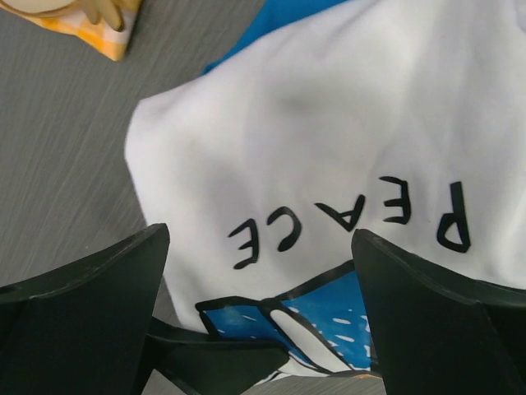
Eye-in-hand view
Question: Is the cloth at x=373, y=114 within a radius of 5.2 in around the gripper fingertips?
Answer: yes

